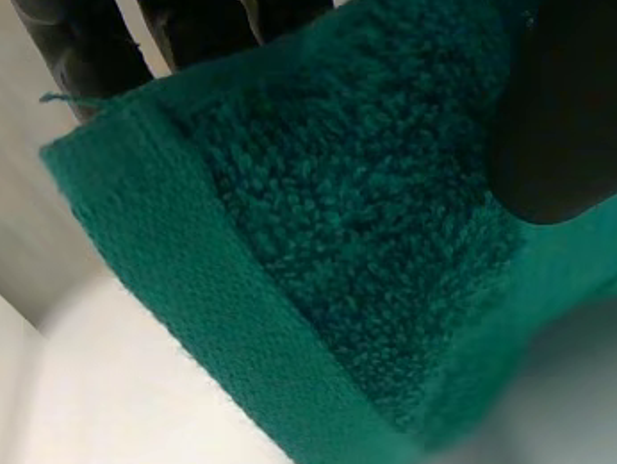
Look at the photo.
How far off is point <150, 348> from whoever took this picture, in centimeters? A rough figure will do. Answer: 53 cm
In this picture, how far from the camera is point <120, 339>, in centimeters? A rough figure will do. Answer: 57 cm
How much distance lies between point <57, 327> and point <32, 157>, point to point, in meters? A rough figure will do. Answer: 0.16 m
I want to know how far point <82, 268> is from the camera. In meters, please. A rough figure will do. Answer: 0.72 m
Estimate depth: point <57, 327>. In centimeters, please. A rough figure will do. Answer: 66 cm
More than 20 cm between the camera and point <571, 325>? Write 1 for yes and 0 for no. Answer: 1
